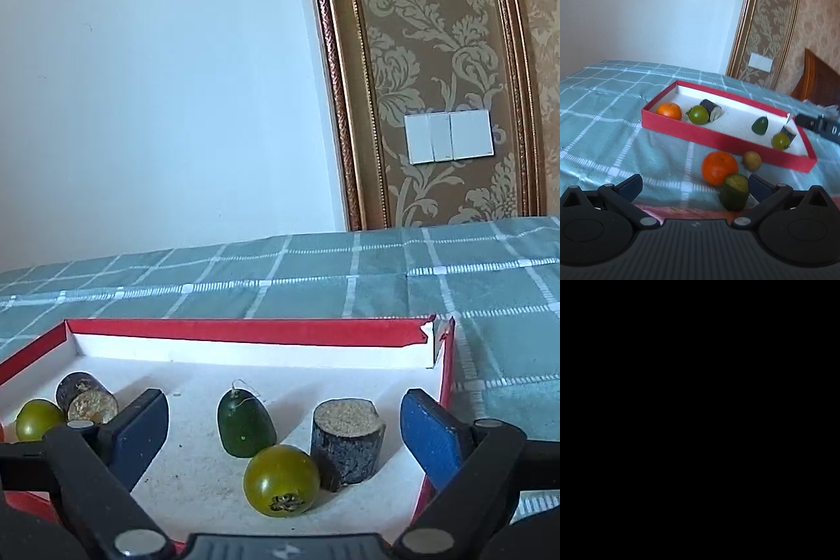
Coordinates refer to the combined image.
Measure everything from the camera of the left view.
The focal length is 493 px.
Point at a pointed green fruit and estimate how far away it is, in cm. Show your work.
Position in the image: (244, 424)
Opposite edges: (219, 432), (266, 408)
Size in the image = √((266 - 219)² + (432 - 408)²) = 53 px
Actual size ≈ 2.9 cm
Depth = focal length · actual size / size in the image = 493 · 2.9 / 53 = 27.0 cm
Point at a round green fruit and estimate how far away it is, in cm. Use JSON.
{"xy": [281, 479], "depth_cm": 19.9}
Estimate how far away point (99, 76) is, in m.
0.822
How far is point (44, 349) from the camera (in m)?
0.375
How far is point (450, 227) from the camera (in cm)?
59.7
